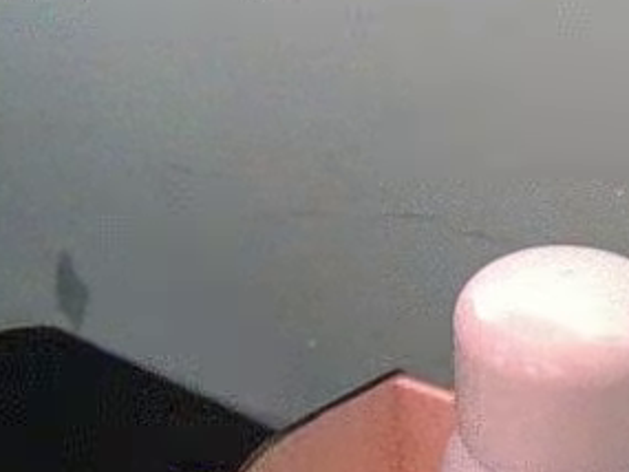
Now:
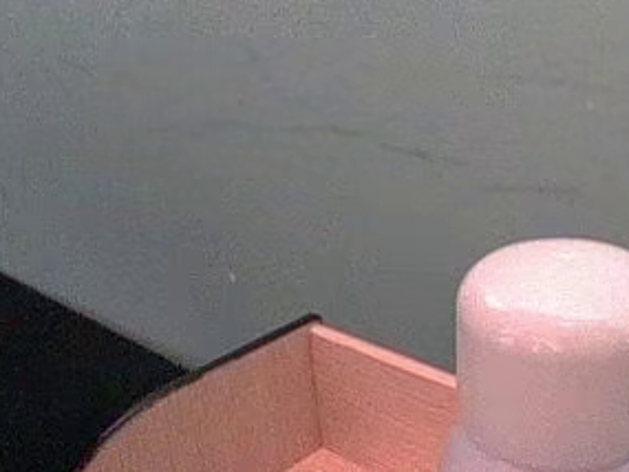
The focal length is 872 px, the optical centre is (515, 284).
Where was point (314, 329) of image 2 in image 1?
[399, 381]
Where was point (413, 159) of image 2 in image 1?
[472, 241]
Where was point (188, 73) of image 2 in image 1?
[278, 172]
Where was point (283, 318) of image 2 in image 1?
[356, 377]
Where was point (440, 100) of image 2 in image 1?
[495, 193]
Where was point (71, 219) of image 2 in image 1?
[163, 296]
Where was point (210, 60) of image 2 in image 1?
[298, 161]
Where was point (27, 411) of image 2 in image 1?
[132, 463]
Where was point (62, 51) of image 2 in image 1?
[164, 153]
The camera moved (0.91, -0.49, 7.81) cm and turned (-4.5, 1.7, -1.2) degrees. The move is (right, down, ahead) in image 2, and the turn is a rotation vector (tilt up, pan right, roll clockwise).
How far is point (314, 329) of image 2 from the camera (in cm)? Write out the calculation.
Match in image 1: (399, 381)
Lens distortion: small
Without the rotation = (399, 381) rotated by (4.5, -1.7, 1.2) degrees = (372, 310)
Disparity in x = 372 - 314 = 58 px
Pixels from centre = 372 - 515 = -143 px
Depth = (focal length * move right - pixels from centre * move ahead) / disparity = (872 * 0.91 - (-143) * 7.81) / 58 = (793.52 - (-1116.83)) / 58 = 1910.35 / 58 = 32.9 cm
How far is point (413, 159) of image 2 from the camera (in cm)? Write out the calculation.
Match in image 1: (472, 241)
Lens distortion: small
Without the rotation = (472, 241) rotated by (4.5, -1.7, 1.2) degrees = (447, 171)
Disparity in x = 447 - 413 = 34 px
Pixels from centre = 447 - 515 = -68 px
Depth = (focal length * move right - pixels from centre * move ahead) / disparity = (872 * 0.91 - (-68) * 7.81) / 34 = (793.52 - (-531.08)) / 34 = 1324.6 / 34 = 39.0 cm
